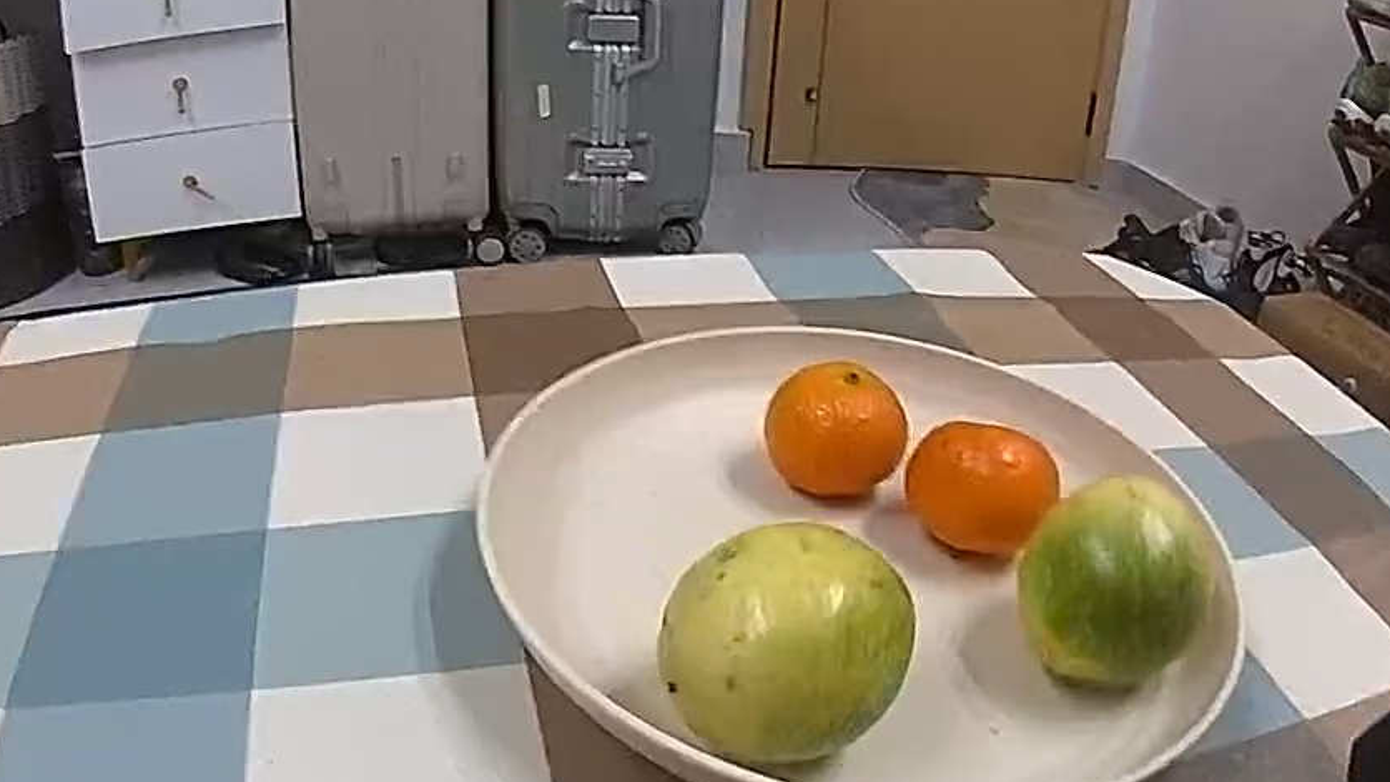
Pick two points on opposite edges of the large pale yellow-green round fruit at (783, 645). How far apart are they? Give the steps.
Physical size ≈ 4.9 cm
Opposite edges: (663, 605), (903, 685)
Size in pixels = √((903 − 663)² + (685 − 605)²) = 253 px
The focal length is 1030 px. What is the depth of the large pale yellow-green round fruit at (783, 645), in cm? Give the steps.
Distance = focal length × physical size ÷ size in pixels = 1030 × 4.9 ÷ 253 = 19.9 cm
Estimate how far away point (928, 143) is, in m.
2.126
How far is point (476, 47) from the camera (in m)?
1.390
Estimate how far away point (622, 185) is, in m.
1.522
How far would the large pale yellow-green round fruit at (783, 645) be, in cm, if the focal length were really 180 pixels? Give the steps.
Distance = focal length × physical size ÷ size in pixels = 180 × 4.9 ÷ 253 = 3.5 cm
